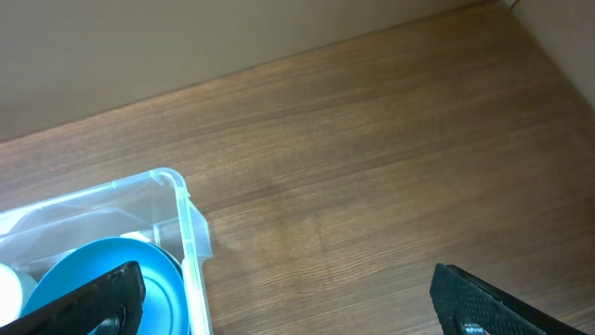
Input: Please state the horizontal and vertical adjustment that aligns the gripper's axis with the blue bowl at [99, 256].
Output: left: 24.3 cm and down: 18.4 cm
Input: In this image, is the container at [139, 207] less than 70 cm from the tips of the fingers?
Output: yes
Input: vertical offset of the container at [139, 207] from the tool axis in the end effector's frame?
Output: down: 12.9 cm
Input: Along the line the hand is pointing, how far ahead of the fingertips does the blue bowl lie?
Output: 21.7 cm
